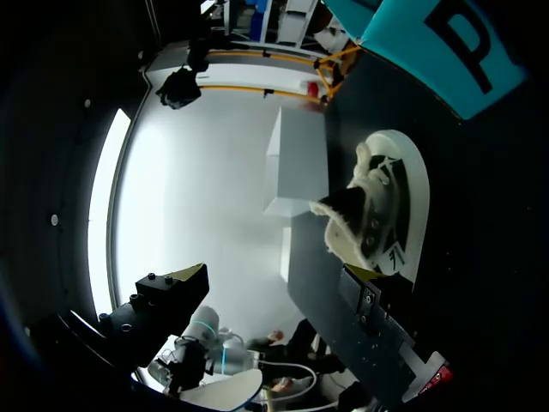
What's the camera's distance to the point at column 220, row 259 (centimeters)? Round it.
That's 159 cm.

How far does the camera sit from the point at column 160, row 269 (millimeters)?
1470 mm, roughly.

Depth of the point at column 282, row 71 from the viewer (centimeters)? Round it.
Close to 174 cm.

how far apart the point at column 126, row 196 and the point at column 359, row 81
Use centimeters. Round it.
That's roughly 221 cm.

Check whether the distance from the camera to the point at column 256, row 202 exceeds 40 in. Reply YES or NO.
YES

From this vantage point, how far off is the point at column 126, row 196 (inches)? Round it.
It's roughly 60 in from the lens.

